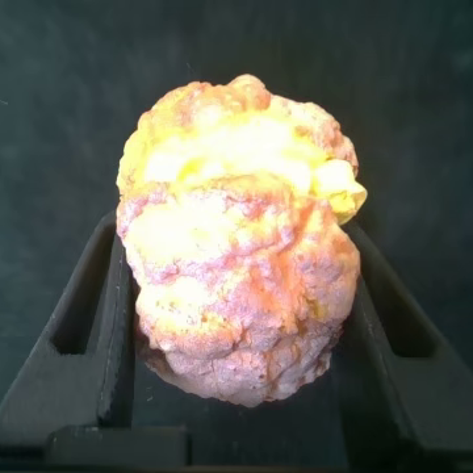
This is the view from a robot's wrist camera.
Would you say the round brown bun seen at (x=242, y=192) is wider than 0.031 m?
Yes.

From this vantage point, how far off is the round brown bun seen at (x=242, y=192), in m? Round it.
Depth: 0.09 m.

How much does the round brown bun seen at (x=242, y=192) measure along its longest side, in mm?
Approximately 85 mm.

